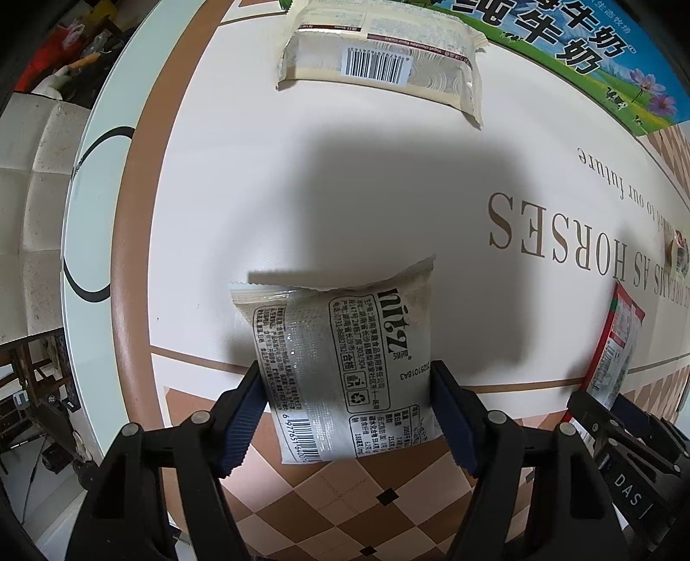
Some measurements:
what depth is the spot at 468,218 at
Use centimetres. 10.7 centimetres
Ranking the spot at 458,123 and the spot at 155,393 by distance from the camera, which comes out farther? the spot at 155,393
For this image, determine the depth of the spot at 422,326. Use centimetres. 9.6 centimetres
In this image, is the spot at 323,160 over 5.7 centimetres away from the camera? yes
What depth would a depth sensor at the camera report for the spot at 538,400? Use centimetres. 11.8 centimetres
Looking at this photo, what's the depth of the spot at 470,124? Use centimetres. 10.0 centimetres
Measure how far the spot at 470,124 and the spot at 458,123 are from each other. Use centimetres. 0.7 centimetres
